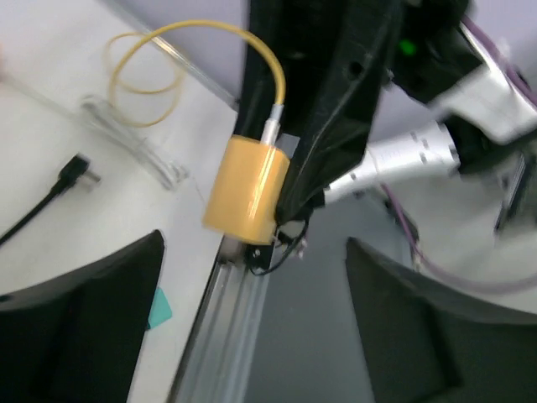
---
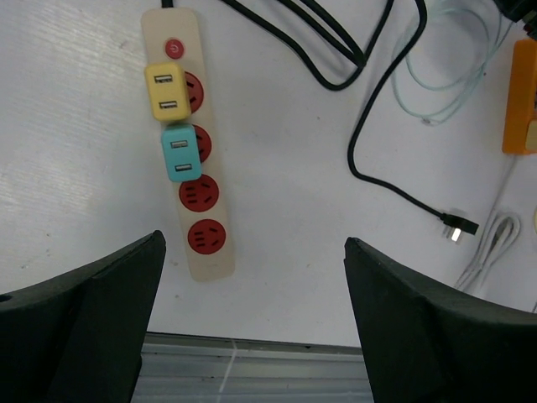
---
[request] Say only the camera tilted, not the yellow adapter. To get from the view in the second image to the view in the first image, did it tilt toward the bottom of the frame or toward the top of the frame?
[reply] toward the top of the frame
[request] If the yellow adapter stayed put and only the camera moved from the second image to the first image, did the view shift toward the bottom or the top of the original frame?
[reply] the top
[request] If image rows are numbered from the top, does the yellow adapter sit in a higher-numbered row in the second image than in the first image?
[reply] no
